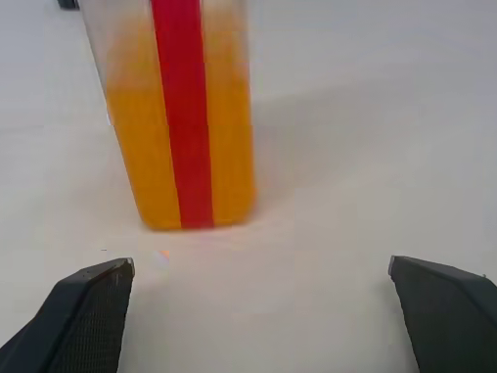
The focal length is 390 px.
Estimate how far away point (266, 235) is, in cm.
12.8
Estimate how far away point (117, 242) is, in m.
0.129
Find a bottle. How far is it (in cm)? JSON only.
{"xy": [178, 109], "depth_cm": 10.8}
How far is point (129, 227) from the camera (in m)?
0.135
